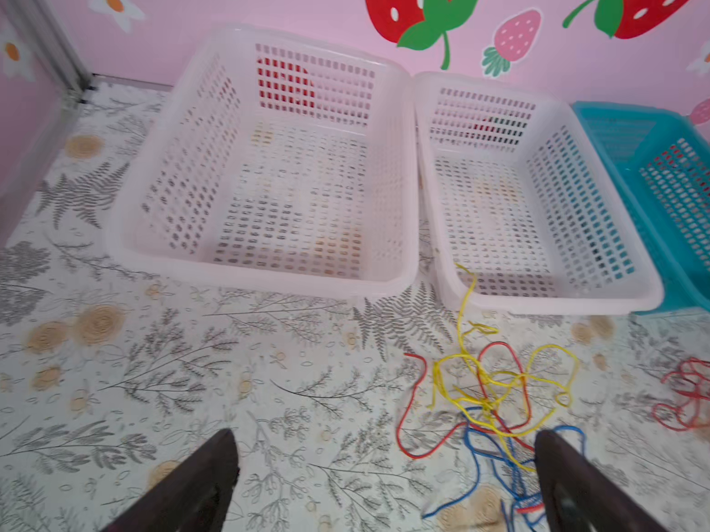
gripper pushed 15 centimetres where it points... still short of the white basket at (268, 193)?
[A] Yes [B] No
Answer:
[A] Yes
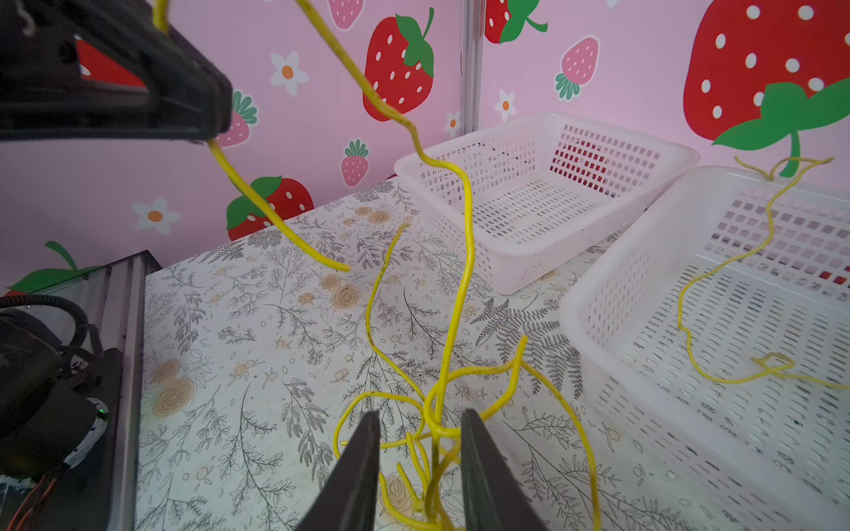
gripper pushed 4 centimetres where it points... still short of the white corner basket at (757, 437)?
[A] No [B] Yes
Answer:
[B] Yes
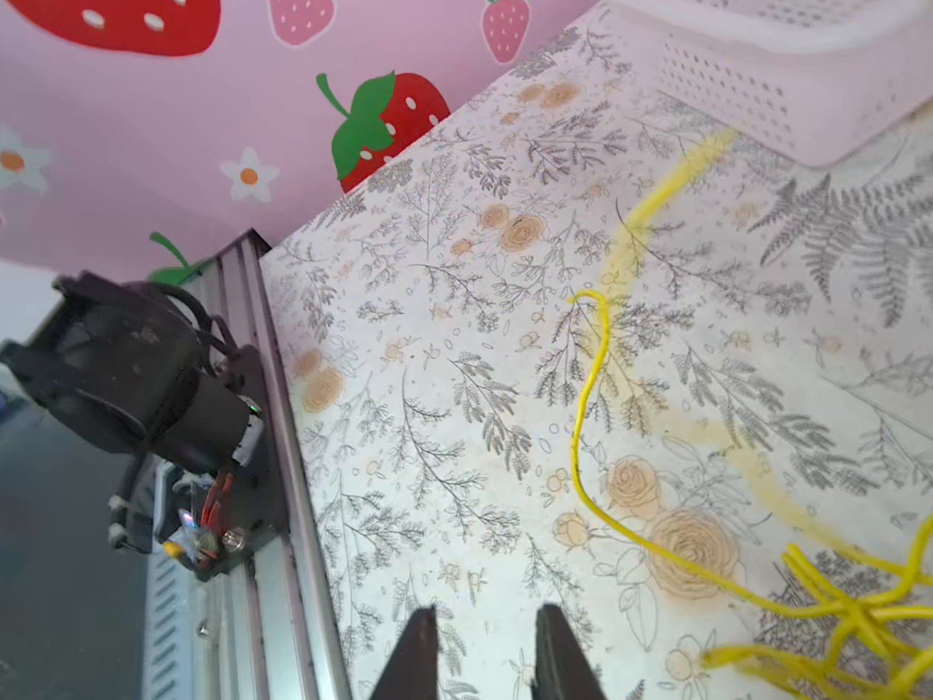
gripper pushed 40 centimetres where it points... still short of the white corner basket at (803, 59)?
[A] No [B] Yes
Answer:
[A] No
